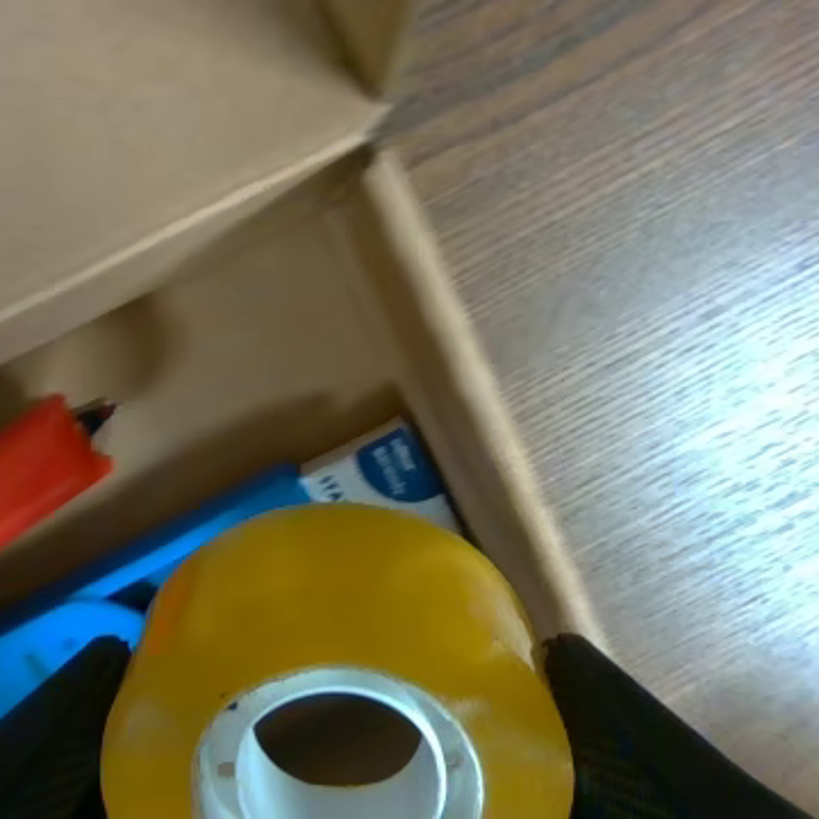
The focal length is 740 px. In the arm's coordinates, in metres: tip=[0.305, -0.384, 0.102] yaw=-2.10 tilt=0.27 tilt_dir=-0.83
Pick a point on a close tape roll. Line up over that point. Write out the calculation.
Close tape roll: at (335, 604)
Going straight down, the gripper lands at: (313, 471)
Gap right in the image ≈ -0.001 m
Gap up in the image ≈ 0.018 m (measured in the arm's xy plane; from this camera angle, the point appears below the landing spot)
Image right, in the arm's axes = (cos(yaw), sin(yaw)) = (cos(-2.10), sin(-2.10)) = (-0.505, -0.863)
Image up, in the arm's axes = (-sin(yaw), cos(yaw)) = (0.863, -0.505)
Move = gap right × image right + gap up × image up = -0.001 × (-0.505, -0.863) + 0.018 × (0.863, -0.505) = (0.016, -0.008) m
Target = tip + move = (0.305, -0.384) + (0.016, -0.008) = (0.321, -0.392) m
Distance to move = √(0.016² + (-0.008)²) = 0.018 m
Already lined up (within 0.02 m)? 0.018 < 0.02, so yes
